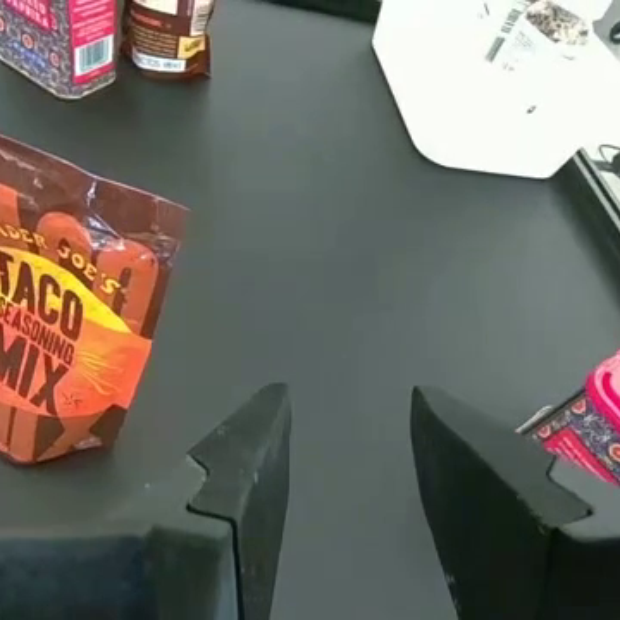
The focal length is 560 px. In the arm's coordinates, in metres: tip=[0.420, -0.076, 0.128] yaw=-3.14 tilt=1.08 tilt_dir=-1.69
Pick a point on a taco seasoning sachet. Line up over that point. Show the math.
Taco seasoning sachet: pixel (49, 240)
Spot straight below the gripper: (245, 585)
Error right in the picture ≈ -0.076 m
Error up in the picture ≈ 0.058 m
Picture right, in the arm's axes = (cos(yaw), sin(yaw)) = (cos(-3.14), sin(-3.14)) = (-1.000, -0.002)
Picture up, in the arm's axes = (-sin(yaw), cos(yaw)) = (0.002, -1.000)
Move = error right * picture right + error up * picture up = -0.076 * (-1.000, -0.002) + 0.058 * (0.002, -1.000) = (0.076, -0.058) m
Goal = tip + move = (0.420, -0.076) + (0.076, -0.058) = (0.496, -0.134) m
Distance to move = sqrt(0.076^2 + (-0.058)^2) = 0.096 m
Lined up to begin with (within 0.02 m)? 0.096 >= 0.02, so no
